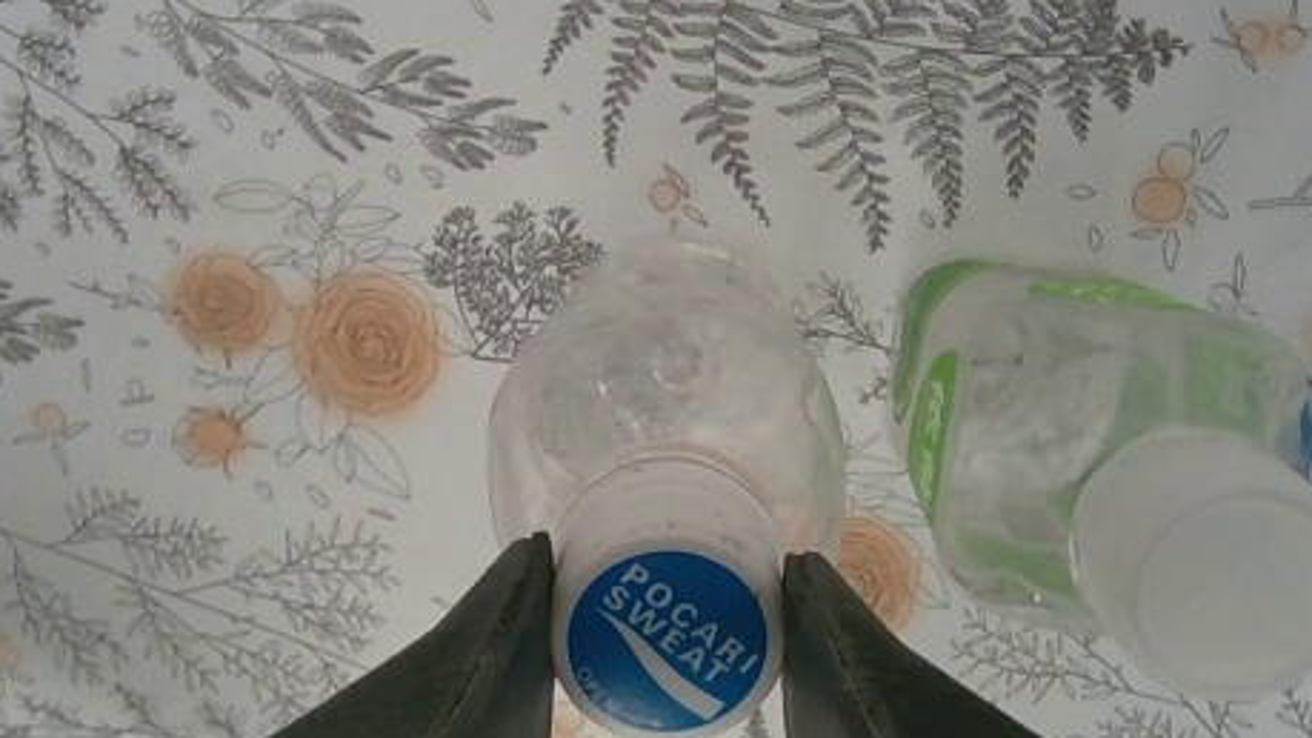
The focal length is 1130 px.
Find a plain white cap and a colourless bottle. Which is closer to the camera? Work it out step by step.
Plain white cap: at (1210, 567), depth ≈ 14.1 cm
Colourless bottle: at (667, 393), depth ≈ 17.0 cm
Depths: 14.1 < 17.0
Answer: plain white cap
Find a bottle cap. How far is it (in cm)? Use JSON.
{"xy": [667, 639], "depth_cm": 10.7}
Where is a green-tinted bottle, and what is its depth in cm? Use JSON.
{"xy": [1010, 427], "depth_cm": 18.8}
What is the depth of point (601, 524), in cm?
13.6
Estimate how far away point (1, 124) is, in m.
0.302
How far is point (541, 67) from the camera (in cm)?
28.8
